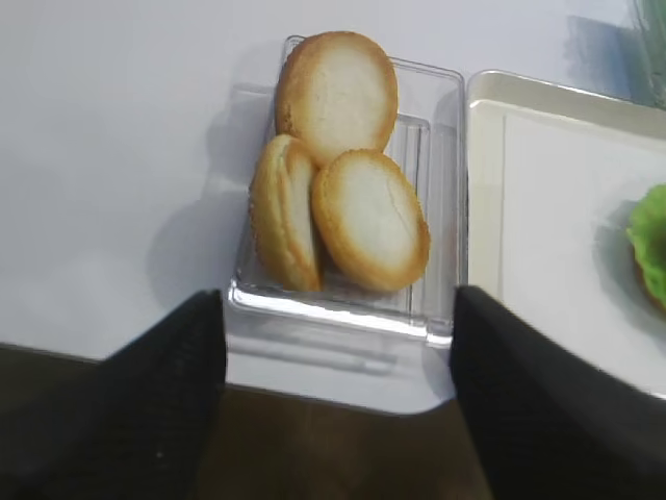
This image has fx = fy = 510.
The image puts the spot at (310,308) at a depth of 28.8 cm.
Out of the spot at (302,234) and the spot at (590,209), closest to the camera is the spot at (302,234).
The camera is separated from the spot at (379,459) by 31.6 cm.
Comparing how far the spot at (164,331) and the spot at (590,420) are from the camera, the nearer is the spot at (590,420).
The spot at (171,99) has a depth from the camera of 38.0 cm.
